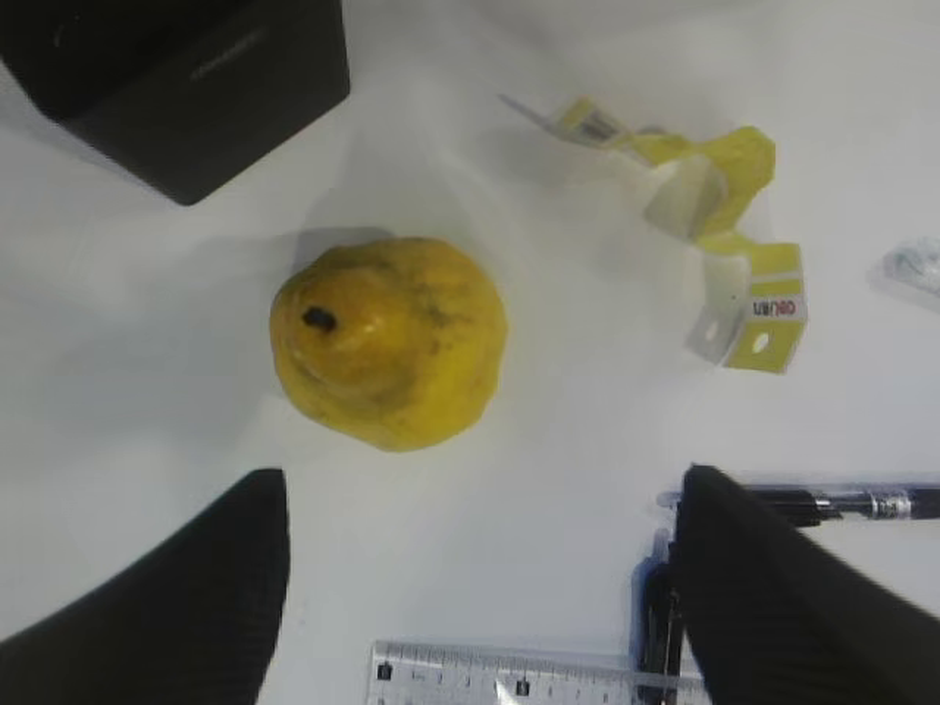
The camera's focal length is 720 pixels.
I'd like to know the vertical offset, gripper frame, from my fingers' line to the black box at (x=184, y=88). Tell me briefly.
Answer: Should be 2.5 inches up.
For alignment with the black box, what lateral step should the arm take? Tell me briefly.
Answer: Looks like 2.8 inches to the left.
I'd like the distance from the camera to the black box. Tell me briefly.
Answer: It's 6.9 inches away.
